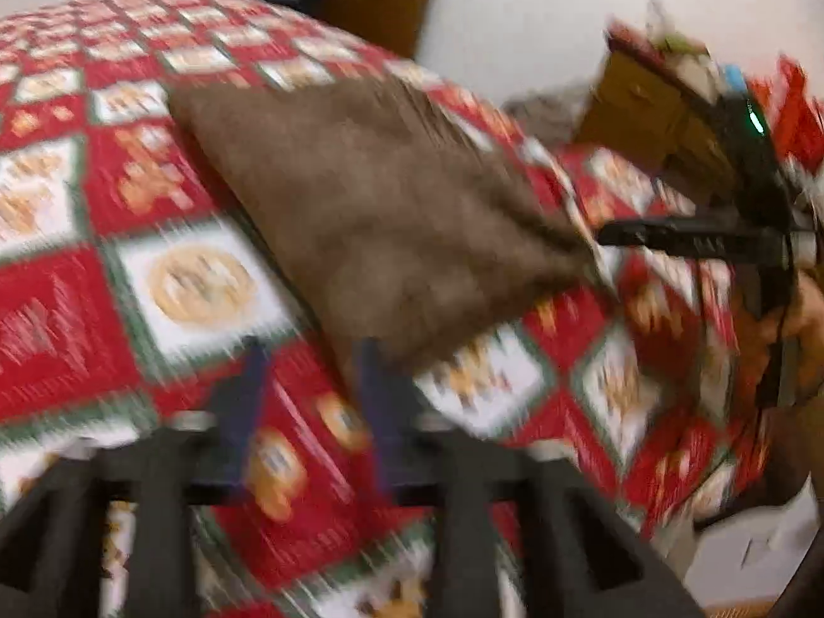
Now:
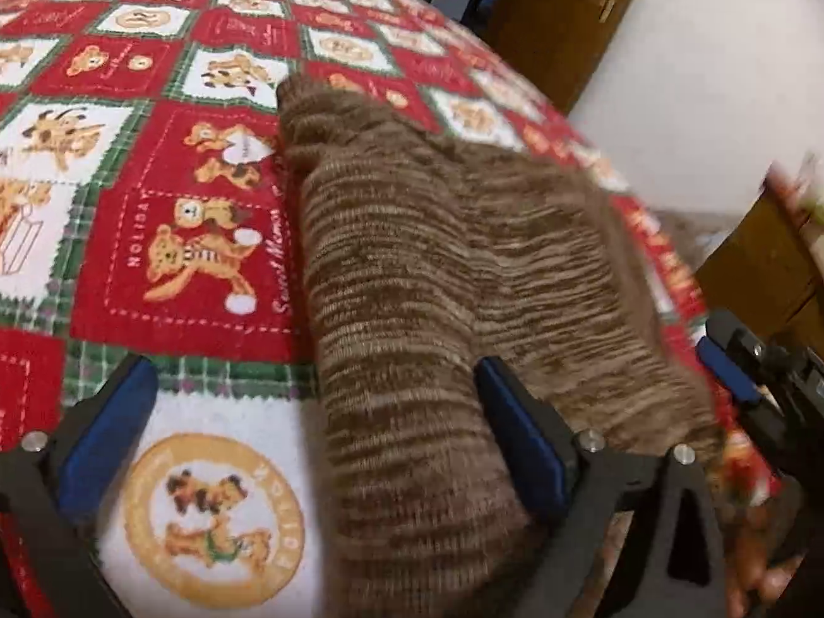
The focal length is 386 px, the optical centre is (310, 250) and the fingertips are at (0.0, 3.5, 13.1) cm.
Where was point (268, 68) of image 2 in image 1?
[147, 89]
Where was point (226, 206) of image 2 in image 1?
[153, 162]
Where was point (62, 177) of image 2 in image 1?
[50, 180]
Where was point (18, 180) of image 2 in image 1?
[23, 191]
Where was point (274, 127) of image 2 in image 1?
[165, 119]
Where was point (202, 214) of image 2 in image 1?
[142, 169]
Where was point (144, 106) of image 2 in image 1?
[80, 133]
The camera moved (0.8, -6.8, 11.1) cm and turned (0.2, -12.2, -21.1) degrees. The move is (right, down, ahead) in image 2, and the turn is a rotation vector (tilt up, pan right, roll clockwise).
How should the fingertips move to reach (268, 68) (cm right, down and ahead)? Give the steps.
Same point in image 1: (147, 89)
Lens distortion: too large to triangulate
Estimated depth: about 26.1 cm
Right of the camera: about -3.1 cm
Down from the camera: about -13.4 cm
From the fingertips = (right, down, depth) - fingertips = (-3.1, -13.4, 26.1) - (0.0, 3.5, 13.1) = (-3.1, -16.9, 13.0) cm
Is that point where the fingertips would close? no
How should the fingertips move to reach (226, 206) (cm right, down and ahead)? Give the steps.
Same point in image 1: (153, 162)
Lens distortion: too large to triangulate
Estimated depth: about 15.6 cm
Right of the camera = (x - centre x) * depth / focal length = (226 - 310) * 15.6 / 386 = -3.4 cm
Down from the camera = (y - centre y) * depth / focal length = (206 - 250) * 15.6 / 386 = -1.8 cm
From the fingertips = (right, down, depth) - fingertips = (-3.4, -1.8, 15.6) - (0.0, 3.5, 13.1) = (-3.4, -5.3, 2.5) cm
Is that point where the fingertips would close? no
